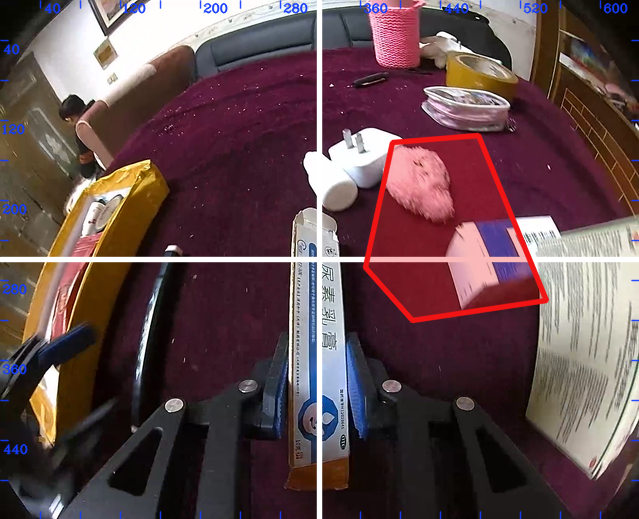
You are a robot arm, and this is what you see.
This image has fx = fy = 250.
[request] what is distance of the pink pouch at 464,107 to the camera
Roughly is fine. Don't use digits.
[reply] One hundred sixty-two millimetres
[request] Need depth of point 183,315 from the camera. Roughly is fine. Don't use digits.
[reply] One hundred fifty-six millimetres
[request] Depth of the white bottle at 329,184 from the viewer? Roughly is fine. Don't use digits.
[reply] One hundred fifty millimetres
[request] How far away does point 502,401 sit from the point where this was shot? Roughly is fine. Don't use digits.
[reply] Ninety-three millimetres
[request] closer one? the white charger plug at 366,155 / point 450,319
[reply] Point 450,319
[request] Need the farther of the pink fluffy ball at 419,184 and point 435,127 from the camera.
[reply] Point 435,127
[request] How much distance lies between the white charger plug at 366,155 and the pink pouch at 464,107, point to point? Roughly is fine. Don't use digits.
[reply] One hundred thirty-six millimetres
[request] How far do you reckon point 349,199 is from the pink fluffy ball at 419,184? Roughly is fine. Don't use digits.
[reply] Forty-eight millimetres
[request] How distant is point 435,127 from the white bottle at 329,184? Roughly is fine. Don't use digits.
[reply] One hundred fifty millimetres
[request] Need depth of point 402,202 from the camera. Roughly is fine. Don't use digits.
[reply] One hundred forty-one millimetres
